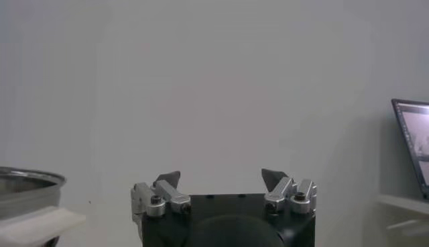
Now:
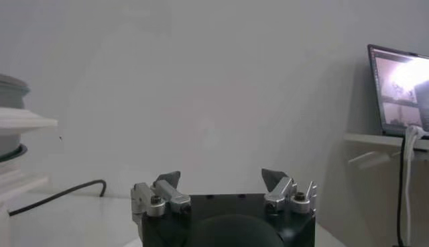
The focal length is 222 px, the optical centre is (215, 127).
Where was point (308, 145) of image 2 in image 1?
[337, 207]
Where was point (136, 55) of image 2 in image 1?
[160, 122]
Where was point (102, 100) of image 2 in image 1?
[129, 165]
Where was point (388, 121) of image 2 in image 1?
[428, 183]
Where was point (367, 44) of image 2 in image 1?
[391, 99]
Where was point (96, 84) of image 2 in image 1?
[124, 150]
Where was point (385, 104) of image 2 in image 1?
[421, 163]
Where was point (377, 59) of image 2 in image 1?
[404, 114]
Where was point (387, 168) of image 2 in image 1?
out of view
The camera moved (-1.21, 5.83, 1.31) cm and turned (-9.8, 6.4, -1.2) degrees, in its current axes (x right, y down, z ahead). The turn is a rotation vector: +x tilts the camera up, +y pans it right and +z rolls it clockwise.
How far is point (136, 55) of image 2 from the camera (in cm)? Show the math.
In image 1: (160, 122)
Lens distortion: small
Corrected for the turn = (160, 122) rotated by (9.8, -6.4, 1.2) degrees = (132, 81)
Shift in y = 81 - 55 = 26 px
Pixels from centre = 81 - 127 = -46 px
Depth = (focal length · move down - pixels from centre · move ahead) / shift = (222 · 5.83 - (-46) · 1.31) / 26 = (1294.26 - (-60.26)) / 26 = 1354.52 / 26 = 52.1 cm
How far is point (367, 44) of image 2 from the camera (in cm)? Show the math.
In image 1: (391, 99)
Lens distortion: small
Corrected for the turn = (391, 99) rotated by (9.8, -6.4, 1.2) degrees = (360, 66)
Shift in y = 66 - 44 = 22 px
Pixels from centre = 66 - 127 = -61 px
Depth = (focal length · move down - pixels from centre · move ahead) / shift = (222 · 5.83 - (-61) · 1.31) / 22 = (1294.26 - (-79.91)) / 22 = 1374.17 / 22 = 62.5 cm
